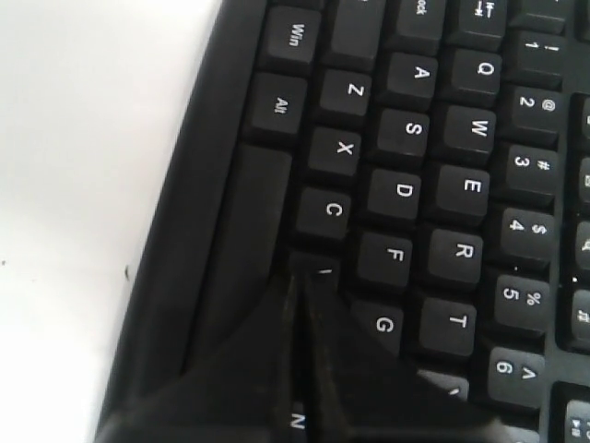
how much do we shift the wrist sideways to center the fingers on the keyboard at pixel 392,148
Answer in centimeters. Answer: Right: 2.8 centimeters.
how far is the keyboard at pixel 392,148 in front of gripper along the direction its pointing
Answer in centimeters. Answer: 3.2 centimeters.
